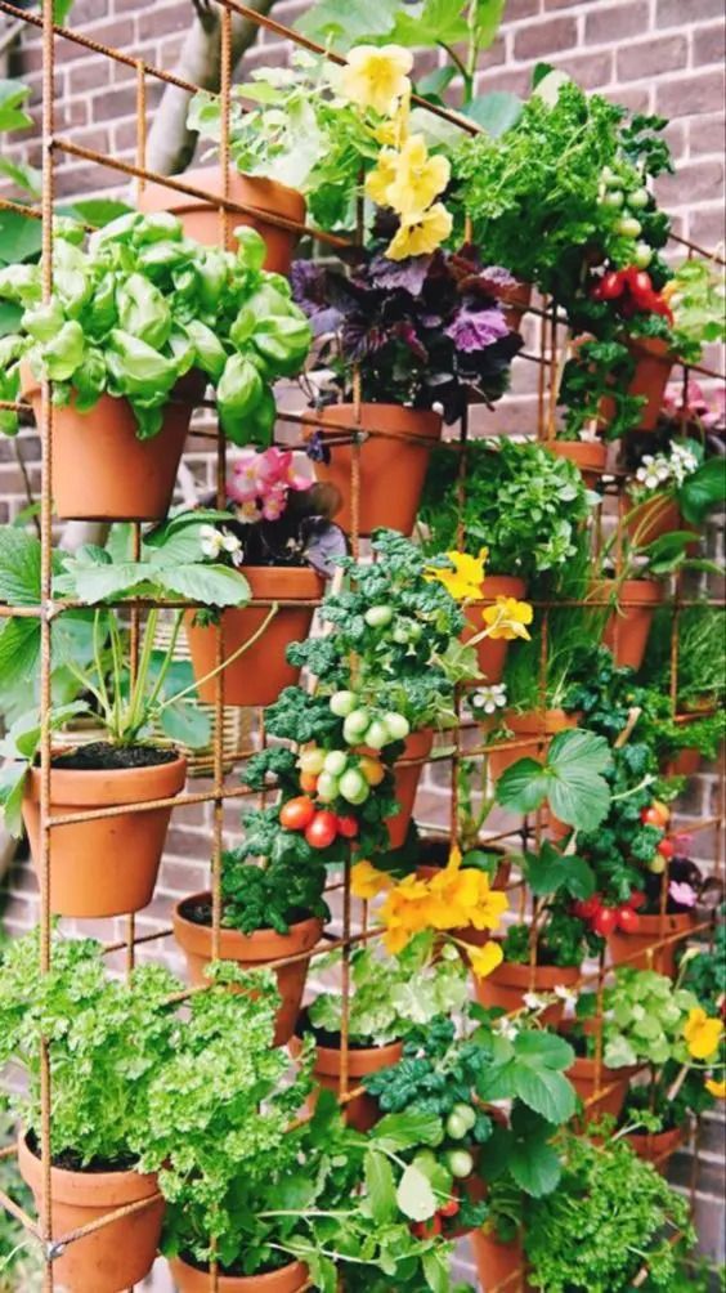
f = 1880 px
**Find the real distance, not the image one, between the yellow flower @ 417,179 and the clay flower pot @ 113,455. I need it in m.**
0.39 metres

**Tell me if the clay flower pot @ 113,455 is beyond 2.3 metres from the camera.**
no

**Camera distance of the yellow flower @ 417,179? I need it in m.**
1.65 metres

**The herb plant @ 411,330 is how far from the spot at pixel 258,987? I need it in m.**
0.59 metres

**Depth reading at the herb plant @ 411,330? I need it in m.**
1.69 metres

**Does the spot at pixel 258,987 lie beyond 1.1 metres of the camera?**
yes

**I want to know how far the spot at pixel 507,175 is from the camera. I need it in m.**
1.73 metres

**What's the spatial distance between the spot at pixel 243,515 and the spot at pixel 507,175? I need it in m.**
0.40 metres

